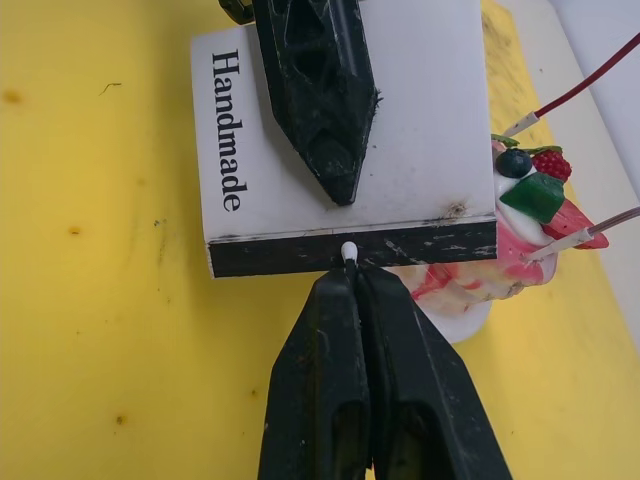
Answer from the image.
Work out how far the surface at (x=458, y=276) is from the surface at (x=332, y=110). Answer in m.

~0.110 metres.

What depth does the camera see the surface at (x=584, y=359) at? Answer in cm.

~30.1 centimetres.

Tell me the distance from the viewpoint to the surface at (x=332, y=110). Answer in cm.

~9.9 centimetres.

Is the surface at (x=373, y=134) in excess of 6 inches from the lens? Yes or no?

No.

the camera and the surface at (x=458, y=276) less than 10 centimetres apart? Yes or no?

No.

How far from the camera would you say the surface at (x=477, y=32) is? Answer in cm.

~10.1 centimetres.

